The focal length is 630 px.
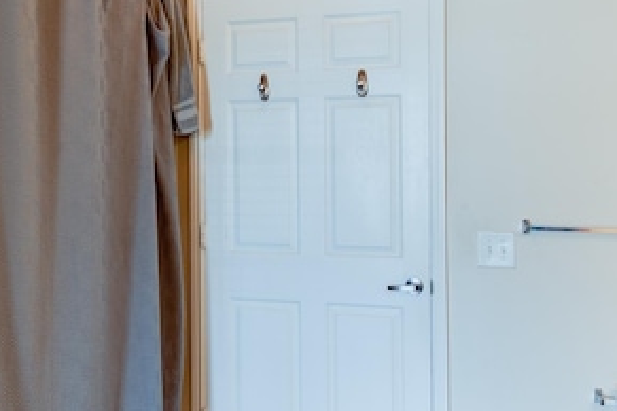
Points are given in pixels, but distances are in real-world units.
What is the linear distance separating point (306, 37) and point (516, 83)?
75 cm

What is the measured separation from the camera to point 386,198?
2230 millimetres

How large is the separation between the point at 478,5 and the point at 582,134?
21.4 inches

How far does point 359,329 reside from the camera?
225 centimetres

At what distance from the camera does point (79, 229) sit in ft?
6.07

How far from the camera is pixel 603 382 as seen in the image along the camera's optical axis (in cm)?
197

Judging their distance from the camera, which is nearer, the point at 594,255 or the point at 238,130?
the point at 594,255

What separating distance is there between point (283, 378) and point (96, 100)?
1171mm

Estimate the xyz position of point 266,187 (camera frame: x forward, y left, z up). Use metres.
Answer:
(2.38, 0.15, 0.06)

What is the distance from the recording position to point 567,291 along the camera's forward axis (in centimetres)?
202

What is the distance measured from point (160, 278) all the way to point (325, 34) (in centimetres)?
104

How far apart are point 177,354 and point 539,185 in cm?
140

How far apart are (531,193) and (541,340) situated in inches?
19.1

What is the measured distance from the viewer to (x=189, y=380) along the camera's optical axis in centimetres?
245

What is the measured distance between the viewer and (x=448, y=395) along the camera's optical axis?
2.12 m

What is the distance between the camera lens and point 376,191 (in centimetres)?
224

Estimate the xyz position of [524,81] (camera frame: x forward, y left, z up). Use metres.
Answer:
(2.08, -0.71, 0.39)

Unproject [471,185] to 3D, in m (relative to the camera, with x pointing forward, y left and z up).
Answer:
(2.13, -0.55, 0.06)

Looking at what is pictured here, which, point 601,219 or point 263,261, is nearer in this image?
point 601,219

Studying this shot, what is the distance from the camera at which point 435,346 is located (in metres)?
2.14
